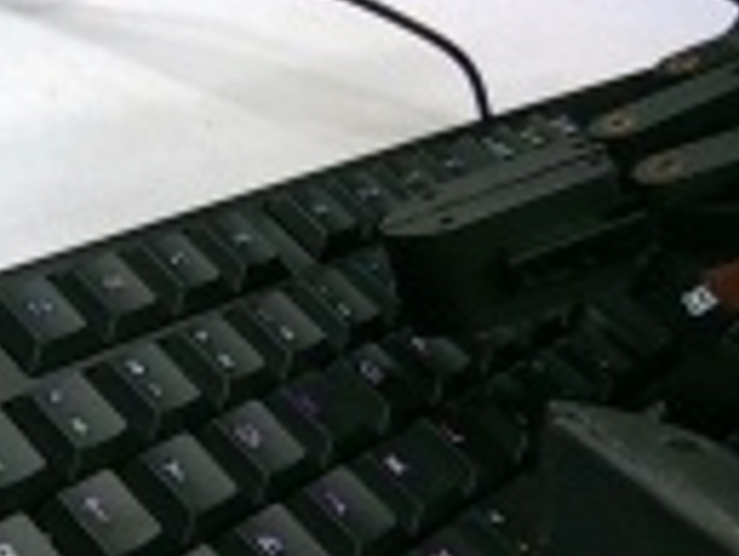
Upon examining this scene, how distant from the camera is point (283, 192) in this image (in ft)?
0.933

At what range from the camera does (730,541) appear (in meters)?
0.085

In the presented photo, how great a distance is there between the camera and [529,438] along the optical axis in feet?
0.854

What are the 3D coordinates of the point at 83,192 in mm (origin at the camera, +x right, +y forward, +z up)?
(-67, 291, 21)

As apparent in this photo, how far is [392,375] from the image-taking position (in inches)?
9.90

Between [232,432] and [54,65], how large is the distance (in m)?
0.152

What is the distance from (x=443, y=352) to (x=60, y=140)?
109 mm

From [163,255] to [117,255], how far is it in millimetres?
10

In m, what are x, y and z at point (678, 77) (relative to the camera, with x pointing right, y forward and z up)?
(0.056, 0.267, 0.038)

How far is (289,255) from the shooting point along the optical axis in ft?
0.890

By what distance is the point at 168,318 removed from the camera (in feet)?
0.781

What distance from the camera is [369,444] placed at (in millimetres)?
239

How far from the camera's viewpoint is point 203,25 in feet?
1.262

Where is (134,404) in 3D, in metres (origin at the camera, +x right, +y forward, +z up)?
(-0.040, 0.212, -0.021)

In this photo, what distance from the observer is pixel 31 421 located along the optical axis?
0.650 feet

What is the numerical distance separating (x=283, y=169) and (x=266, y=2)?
0.096m
